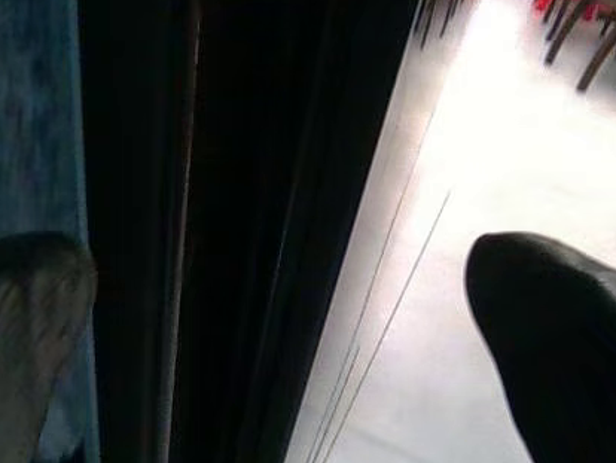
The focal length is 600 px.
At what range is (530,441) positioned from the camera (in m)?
0.084

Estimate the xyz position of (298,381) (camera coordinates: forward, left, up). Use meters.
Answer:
(0.211, 0.004, -0.053)

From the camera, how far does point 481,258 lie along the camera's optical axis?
0.336 ft

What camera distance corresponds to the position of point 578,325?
0.076m

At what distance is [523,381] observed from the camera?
88 mm

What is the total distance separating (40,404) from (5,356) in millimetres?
15

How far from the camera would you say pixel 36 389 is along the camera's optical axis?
0.076 m

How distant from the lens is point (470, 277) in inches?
4.16

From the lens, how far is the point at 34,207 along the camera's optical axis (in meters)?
0.132

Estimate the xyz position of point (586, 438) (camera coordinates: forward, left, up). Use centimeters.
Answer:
(7.4, -3.3, -2.4)

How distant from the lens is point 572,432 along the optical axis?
7.6cm

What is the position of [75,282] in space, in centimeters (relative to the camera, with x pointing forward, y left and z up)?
(8.9, 3.6, -0.8)

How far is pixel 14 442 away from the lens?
0.069 meters
